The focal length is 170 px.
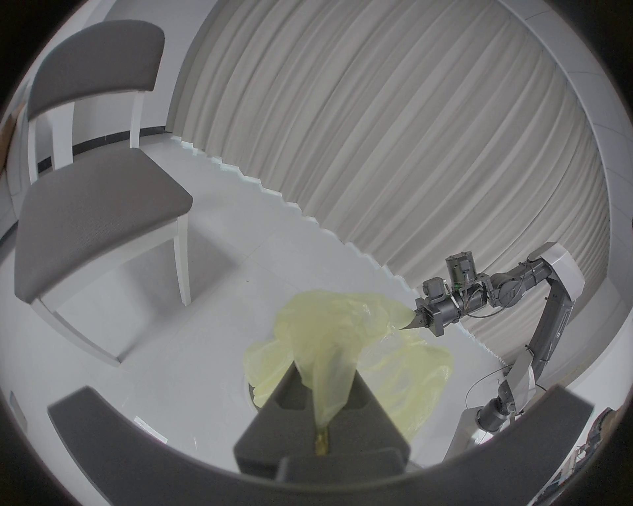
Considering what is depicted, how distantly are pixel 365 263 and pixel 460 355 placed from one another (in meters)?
1.322

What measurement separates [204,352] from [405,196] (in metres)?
1.405

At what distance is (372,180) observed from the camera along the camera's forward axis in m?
1.137

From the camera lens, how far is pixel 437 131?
806 mm

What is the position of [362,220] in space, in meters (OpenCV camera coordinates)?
(0.360, -0.253, 1.276)

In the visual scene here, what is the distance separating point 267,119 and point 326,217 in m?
0.889

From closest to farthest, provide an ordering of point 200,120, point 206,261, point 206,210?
1. point 206,261
2. point 206,210
3. point 200,120

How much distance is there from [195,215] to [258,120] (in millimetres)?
884

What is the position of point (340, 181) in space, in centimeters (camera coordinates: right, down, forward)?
(18.0, -53.6, 119.8)

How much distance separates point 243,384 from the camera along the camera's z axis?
0.453 metres

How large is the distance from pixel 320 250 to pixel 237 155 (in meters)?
1.087

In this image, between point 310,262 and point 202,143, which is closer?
point 310,262

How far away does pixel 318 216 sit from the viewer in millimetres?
1382

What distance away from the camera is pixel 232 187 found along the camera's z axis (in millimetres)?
1166

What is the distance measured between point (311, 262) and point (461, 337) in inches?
73.92

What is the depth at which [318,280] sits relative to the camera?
96.7cm

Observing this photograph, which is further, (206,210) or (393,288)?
(393,288)

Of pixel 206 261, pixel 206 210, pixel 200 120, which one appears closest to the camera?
pixel 206 261

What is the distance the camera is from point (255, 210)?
1.110m

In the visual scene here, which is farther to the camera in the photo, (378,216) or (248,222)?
(378,216)

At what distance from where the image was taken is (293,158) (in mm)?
1213

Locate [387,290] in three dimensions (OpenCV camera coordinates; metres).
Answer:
(0.564, 0.291, 1.263)

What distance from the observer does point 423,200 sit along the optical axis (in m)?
1.081
